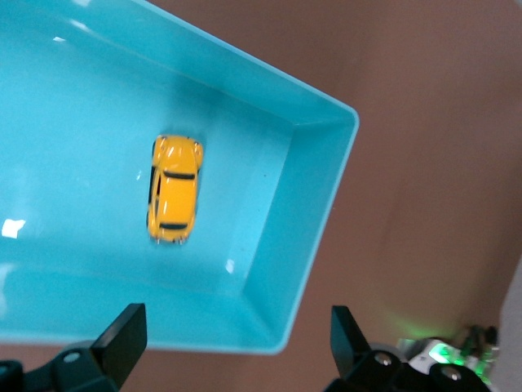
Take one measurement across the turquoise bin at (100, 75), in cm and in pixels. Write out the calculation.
Physical size ≈ 26.2 cm
Edge pixels: (166, 349), (180, 20)
Apparent size = √((180 - 166)² + (349 - 20)²) = 329 px
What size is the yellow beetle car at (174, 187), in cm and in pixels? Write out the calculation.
Physical size ≈ 11.0 cm
Edge pixels: (170, 241), (179, 135)
Apparent size = √((179 - 170)² + (241 - 135)²) = 106 px
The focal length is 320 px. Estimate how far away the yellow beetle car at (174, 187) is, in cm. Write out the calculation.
Depth = focal length · physical size / apparent size = 320 · 11.0 / 106 = 33.2 cm
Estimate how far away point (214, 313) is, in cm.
34.0
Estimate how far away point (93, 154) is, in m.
0.302
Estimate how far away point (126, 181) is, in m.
0.319
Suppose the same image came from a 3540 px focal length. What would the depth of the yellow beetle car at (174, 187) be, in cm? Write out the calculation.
Depth = focal length · physical size / apparent size = 3540 · 11.0 / 106 = 367.4 cm
